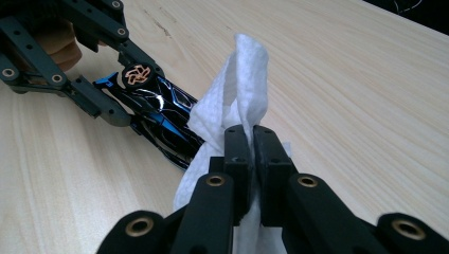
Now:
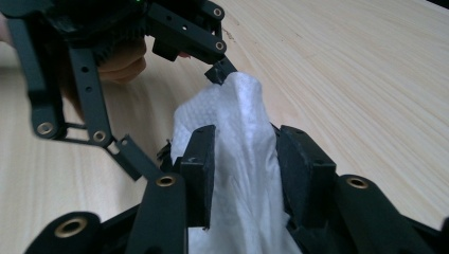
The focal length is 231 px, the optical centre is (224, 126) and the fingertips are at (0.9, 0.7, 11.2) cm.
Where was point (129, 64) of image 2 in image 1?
[61, 48]
